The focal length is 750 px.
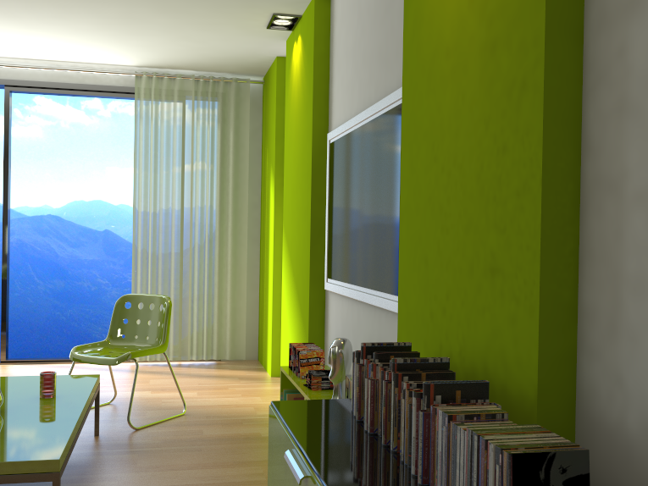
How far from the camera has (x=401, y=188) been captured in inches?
112

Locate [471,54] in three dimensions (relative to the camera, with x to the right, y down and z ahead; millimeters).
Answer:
(433, -554, 2201)

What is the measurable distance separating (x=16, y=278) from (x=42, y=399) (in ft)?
31.1

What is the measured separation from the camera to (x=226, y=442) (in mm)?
4189

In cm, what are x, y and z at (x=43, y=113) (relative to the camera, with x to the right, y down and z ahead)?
(-461, -214, 1248)

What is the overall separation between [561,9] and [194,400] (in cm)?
414

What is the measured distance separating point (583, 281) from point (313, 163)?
2975mm

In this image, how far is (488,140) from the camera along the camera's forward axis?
81.6 inches

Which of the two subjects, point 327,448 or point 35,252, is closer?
point 327,448

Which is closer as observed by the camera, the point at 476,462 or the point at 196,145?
the point at 476,462

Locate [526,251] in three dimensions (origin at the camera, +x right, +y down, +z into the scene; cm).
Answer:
(50, 2, 184)

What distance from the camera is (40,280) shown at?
1249cm

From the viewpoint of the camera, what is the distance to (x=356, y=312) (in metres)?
3.88

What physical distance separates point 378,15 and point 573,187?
2.05m

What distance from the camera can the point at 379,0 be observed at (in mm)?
3546

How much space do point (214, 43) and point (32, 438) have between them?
369 cm

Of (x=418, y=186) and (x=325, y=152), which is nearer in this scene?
(x=418, y=186)

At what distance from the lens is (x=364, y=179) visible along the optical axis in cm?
364

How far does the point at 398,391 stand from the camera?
197 centimetres

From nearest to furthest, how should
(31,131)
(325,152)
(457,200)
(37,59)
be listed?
1. (457,200)
2. (325,152)
3. (37,59)
4. (31,131)

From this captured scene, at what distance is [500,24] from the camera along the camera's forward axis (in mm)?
2011

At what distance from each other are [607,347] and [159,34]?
4.68 metres

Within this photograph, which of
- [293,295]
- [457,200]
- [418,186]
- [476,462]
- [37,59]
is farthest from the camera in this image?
[37,59]
